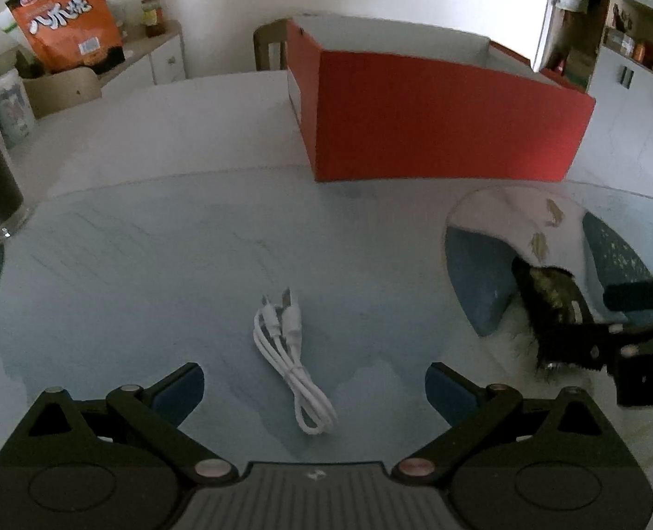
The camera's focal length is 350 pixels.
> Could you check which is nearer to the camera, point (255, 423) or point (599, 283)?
Point (255, 423)
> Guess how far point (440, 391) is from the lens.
0.119 metres
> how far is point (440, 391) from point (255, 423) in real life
0.086 metres
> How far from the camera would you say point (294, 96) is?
0.359 metres
